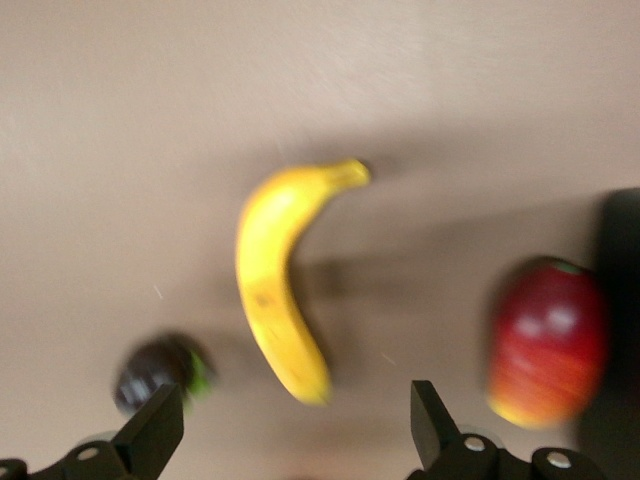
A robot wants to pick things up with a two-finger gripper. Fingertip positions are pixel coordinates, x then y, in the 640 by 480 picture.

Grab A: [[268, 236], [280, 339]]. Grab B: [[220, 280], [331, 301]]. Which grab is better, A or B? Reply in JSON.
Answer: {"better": "B", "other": "too_narrow"}

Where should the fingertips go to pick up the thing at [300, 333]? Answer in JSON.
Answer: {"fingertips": [[234, 270], [309, 283]]}

